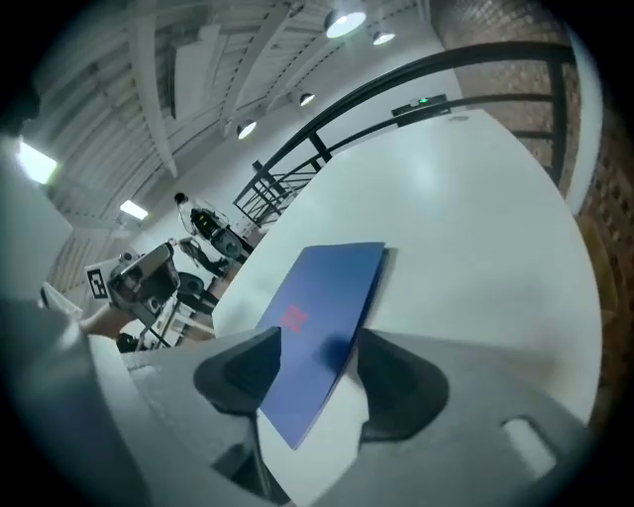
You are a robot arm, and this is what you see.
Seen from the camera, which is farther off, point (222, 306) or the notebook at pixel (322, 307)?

Point (222, 306).

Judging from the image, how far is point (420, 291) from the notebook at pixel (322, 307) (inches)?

3.6in.

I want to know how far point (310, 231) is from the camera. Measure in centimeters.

28.1cm.

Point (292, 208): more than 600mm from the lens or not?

No.

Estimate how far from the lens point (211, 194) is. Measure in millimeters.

3590mm.

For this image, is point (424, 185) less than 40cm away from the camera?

Yes.

